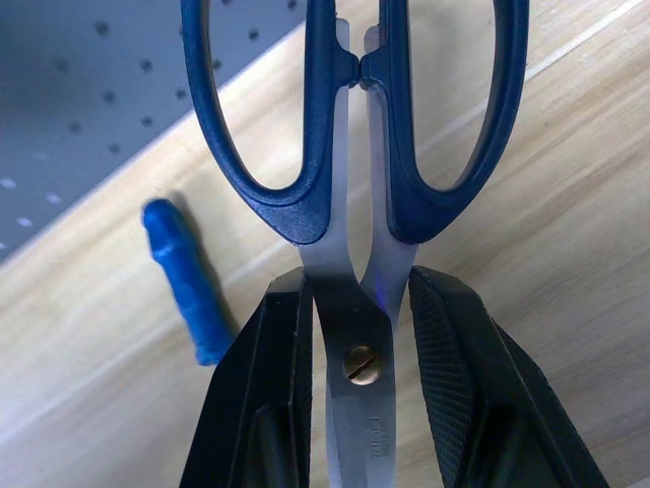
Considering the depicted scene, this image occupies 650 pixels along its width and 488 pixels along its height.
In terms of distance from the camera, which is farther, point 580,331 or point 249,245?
point 249,245

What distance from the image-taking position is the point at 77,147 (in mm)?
211

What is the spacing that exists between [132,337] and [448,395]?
0.637 feet

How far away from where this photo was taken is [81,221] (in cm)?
24.5

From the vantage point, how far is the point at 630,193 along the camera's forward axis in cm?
14.9

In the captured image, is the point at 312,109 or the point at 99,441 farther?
the point at 99,441

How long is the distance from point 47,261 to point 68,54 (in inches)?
5.42

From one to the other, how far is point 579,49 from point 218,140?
0.531ft

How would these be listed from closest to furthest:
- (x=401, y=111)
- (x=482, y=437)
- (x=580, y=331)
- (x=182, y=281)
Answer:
(x=482, y=437) → (x=401, y=111) → (x=580, y=331) → (x=182, y=281)

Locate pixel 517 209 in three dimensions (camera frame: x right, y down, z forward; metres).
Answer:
(0.079, -0.015, 0.160)

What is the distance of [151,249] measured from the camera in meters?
0.195

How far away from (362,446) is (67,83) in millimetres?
194

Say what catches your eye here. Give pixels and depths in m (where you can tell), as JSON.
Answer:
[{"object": "small blue screwdriver", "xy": [190, 295], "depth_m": 0.186}, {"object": "scissors", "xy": [355, 151]}]

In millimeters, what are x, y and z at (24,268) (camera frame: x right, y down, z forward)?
(-190, 13, 255)

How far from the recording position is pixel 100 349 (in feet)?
0.735

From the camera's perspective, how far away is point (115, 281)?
229 millimetres

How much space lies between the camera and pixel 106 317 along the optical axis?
0.743ft

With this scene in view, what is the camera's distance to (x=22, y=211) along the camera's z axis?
0.231 meters
